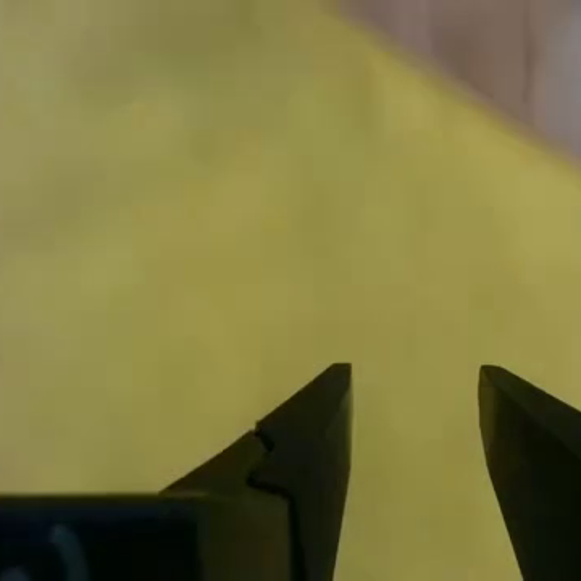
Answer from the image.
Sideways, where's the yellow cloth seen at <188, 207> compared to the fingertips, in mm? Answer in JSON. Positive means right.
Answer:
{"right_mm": -61}
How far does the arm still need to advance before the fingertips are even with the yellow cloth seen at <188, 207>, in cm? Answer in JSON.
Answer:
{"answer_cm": 5.0}
